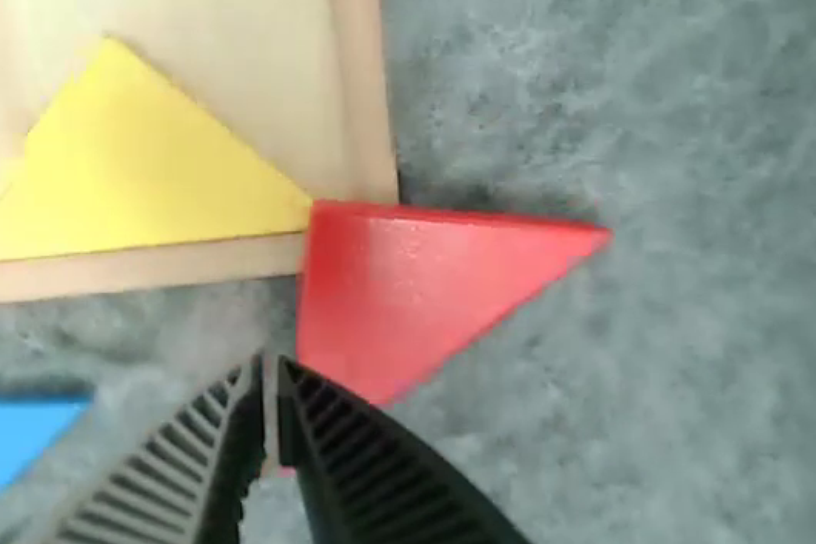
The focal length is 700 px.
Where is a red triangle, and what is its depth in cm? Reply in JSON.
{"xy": [424, 288], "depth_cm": 14.9}
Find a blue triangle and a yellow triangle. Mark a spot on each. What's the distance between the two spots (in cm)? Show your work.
Blue triangle: at (0, 433), depth ≈ 17.1 cm
Yellow triangle: at (131, 173), depth ≈ 15.7 cm
Gap in the image plane ≈ 7.1 cm
Depth gap = 17.1 - 15.7 = 1.4 cm
Distance = √(gap in the image plane² + depth gap²) = √(7.1² + 1.4²) = 7.2 cm
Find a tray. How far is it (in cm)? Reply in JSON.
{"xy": [353, 50], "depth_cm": 14.5}
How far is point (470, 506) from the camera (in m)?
0.087
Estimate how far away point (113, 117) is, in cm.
15.4
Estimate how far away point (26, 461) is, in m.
0.173
